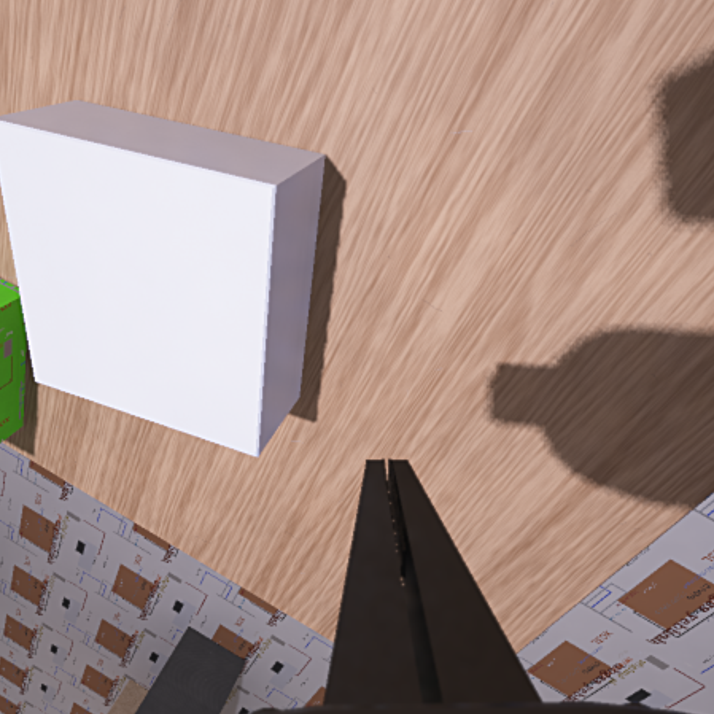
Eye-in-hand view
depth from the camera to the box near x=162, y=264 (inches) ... 7.5
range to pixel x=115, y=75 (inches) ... 8.2
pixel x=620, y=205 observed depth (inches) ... 7.1
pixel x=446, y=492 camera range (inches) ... 10.2
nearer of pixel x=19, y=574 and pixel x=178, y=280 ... pixel x=178, y=280
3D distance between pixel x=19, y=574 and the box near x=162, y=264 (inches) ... 96.2
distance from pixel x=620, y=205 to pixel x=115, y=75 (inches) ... 6.9
